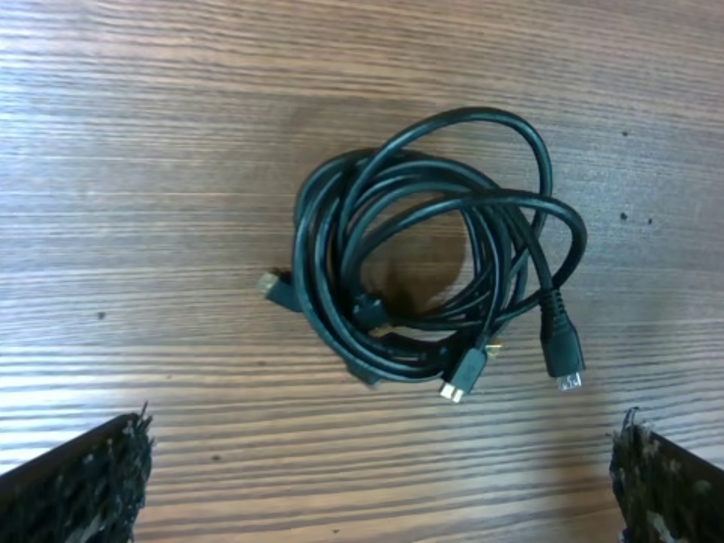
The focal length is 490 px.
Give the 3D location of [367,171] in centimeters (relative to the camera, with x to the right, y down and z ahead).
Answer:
(0.2, -4.1, 19.9)

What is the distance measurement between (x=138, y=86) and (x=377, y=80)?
104mm

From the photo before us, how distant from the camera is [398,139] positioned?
19.5cm

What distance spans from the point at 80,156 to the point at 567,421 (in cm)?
30.8

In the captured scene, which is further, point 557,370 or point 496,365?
point 496,365

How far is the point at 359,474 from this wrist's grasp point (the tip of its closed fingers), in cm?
21.1

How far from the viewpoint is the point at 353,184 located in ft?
0.664

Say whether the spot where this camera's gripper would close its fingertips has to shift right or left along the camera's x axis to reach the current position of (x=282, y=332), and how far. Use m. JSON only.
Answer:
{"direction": "left", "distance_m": 0.044}

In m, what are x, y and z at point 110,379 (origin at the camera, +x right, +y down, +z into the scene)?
(-0.121, 0.052, 0.243)

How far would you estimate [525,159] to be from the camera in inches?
9.98

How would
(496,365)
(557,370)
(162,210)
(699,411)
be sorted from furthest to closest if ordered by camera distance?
(699,411), (496,365), (162,210), (557,370)

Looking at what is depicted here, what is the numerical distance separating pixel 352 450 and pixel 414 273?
0.360 feet

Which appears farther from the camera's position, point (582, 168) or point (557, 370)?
point (582, 168)

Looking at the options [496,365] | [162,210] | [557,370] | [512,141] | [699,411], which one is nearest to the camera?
[557,370]

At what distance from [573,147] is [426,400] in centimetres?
16.3

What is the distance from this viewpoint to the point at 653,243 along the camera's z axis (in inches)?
11.19

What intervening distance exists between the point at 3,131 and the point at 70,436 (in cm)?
14.4

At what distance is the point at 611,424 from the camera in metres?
0.318

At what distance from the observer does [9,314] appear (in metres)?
0.225

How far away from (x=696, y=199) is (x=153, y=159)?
299 mm

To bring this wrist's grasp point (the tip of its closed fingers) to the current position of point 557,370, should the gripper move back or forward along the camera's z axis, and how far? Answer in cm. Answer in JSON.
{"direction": "forward", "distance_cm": 11.0}

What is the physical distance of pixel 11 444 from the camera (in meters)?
0.242

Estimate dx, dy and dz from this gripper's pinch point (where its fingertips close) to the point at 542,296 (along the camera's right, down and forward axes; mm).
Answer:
(74, -23, 113)

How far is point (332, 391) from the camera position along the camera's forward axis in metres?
0.268

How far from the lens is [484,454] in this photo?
0.995 ft

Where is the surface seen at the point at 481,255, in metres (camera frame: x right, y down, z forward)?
(0.062, -0.008, 0.248)
